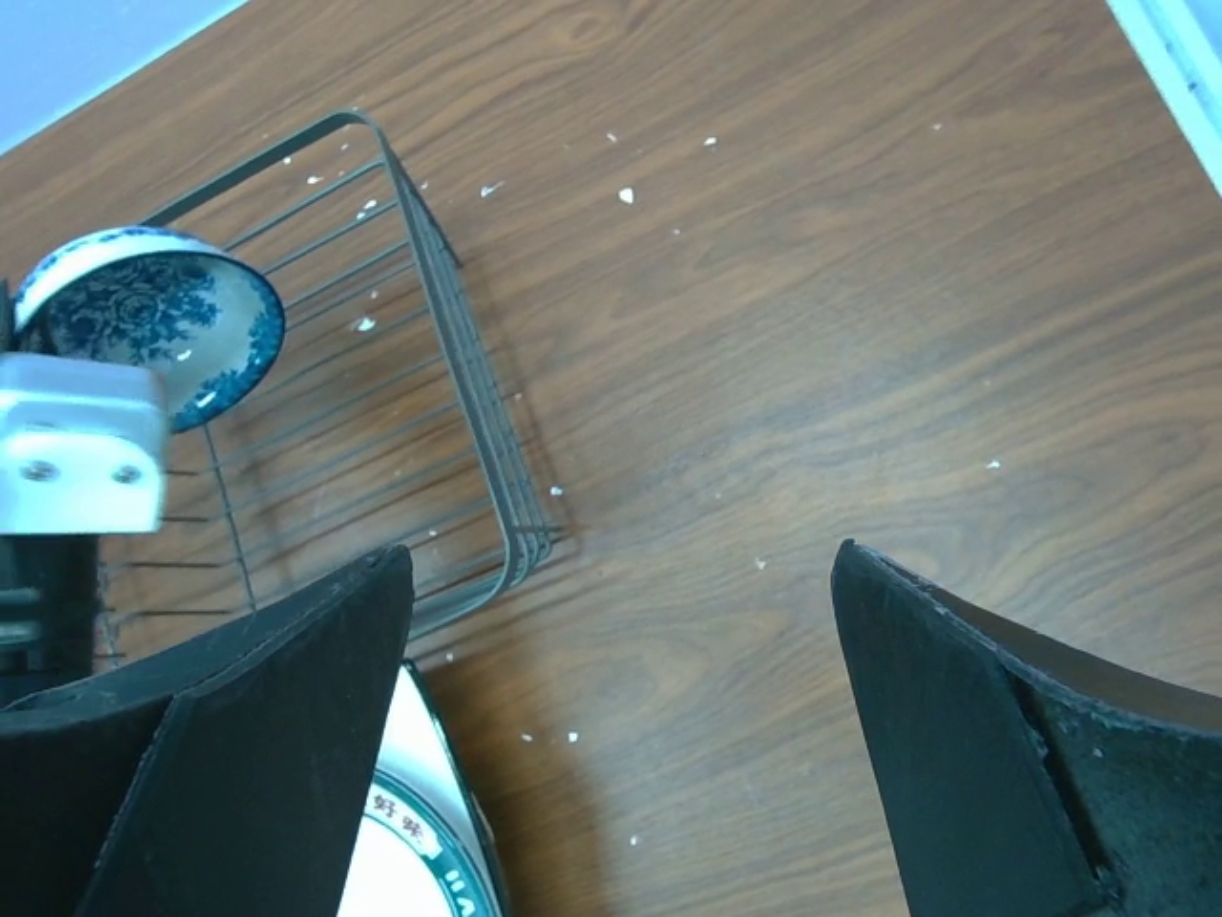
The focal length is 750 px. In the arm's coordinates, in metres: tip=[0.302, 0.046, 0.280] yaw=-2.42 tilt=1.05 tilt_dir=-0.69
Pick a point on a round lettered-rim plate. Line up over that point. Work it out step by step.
Round lettered-rim plate: pixel (409, 868)
Going straight down, the gripper lands at: (758, 578)
Error right in the picture ≈ -0.163 m
Error up in the picture ≈ -0.142 m
Picture right, in the arm's axes = (cos(yaw), sin(yaw)) = (cos(-2.42), sin(-2.42)) = (-0.751, -0.661)
Picture up, in the arm's axes = (-sin(yaw), cos(yaw)) = (0.661, -0.751)
Move = error right × picture right + error up × picture up = -0.163 × (-0.751, -0.661) + (-0.142) × (0.661, -0.751) = (0.029, 0.214) m
Target = tip + move = (0.302, 0.046) + (0.029, 0.214) = (0.331, 0.260) m
Length of the move = √(0.029² + 0.214²) = 0.216 m
Lined up before the move (within 0.02 m)? 0.216 ≥ 0.02, so no
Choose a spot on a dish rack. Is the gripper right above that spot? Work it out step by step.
Dish rack: pixel (371, 440)
Going straight down, the gripper lands at: (758, 578)
Error right in the picture ≈ -0.236 m
Error up in the picture ≈ 0.084 m
Picture right, in the arm's axes = (cos(yaw), sin(yaw)) = (cos(-2.42), sin(-2.42)) = (-0.751, -0.661)
Picture up, in the arm's axes = (-sin(yaw), cos(yaw)) = (0.661, -0.751)
Move = error right × picture right + error up × picture up = -0.236 × (-0.751, -0.661) + 0.084 × (0.661, -0.751) = (0.233, 0.093) m
Target = tip + move = (0.302, 0.046) + (0.233, 0.093) = (0.535, 0.139) m
Length of the move = √(0.233² + 0.093²) = 0.251 m
Lined up (within 0.02 m)? 0.251 ≥ 0.02, so no
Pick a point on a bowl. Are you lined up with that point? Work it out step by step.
Bowl: pixel (149, 297)
Going straight down, the gripper lands at: (758, 578)
Error right in the picture ≈ -0.265 m
Error up in the picture ≈ 0.128 m
Picture right, in the arm's axes = (cos(yaw), sin(yaw)) = (cos(-2.42), sin(-2.42)) = (-0.751, -0.661)
Picture up, in the arm's axes = (-sin(yaw), cos(yaw)) = (0.661, -0.751)
Move = error right × picture right + error up × picture up = -0.265 × (-0.751, -0.661) + 0.128 × (0.661, -0.751) = (0.284, 0.079) m
Target = tip + move = (0.302, 0.046) + (0.284, 0.079) = (0.586, 0.125) m
Length of the move = √(0.284² + 0.079²) = 0.295 m
Lined up (within 0.02 m)? 0.295 ≥ 0.02, so no
